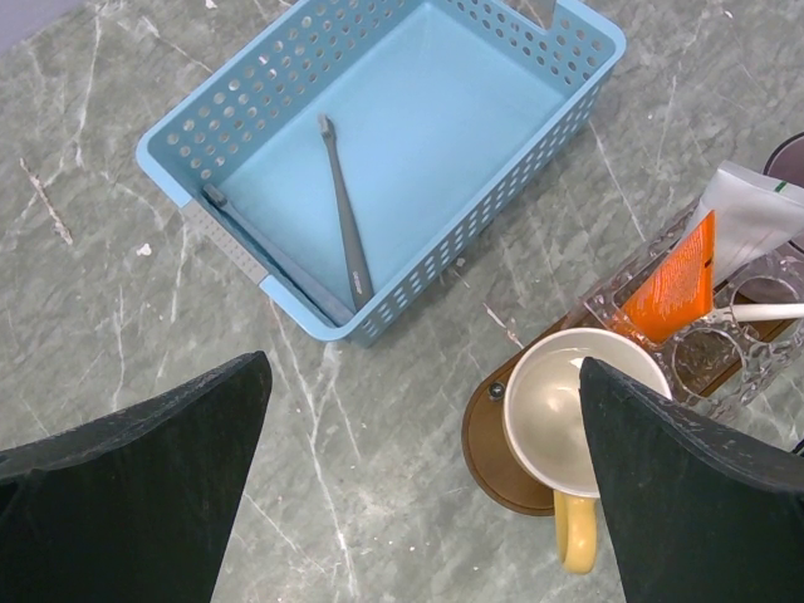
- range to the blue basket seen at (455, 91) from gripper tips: 0.374 m
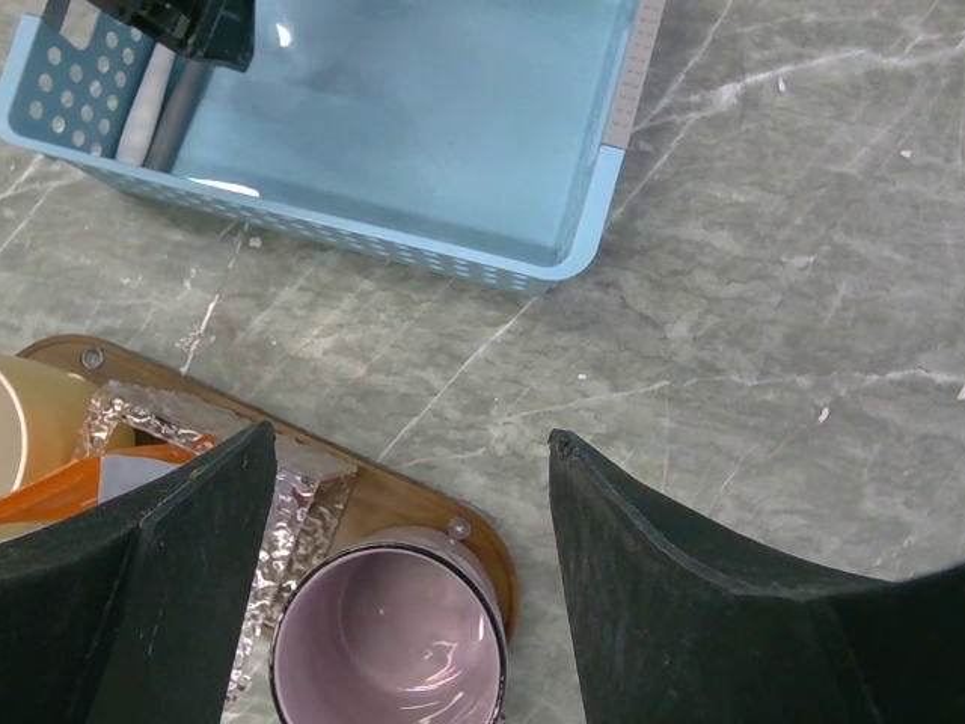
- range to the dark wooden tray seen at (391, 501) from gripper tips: 0.191 m
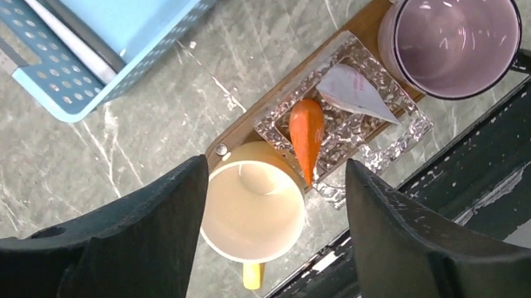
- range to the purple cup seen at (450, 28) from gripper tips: 0.261 m
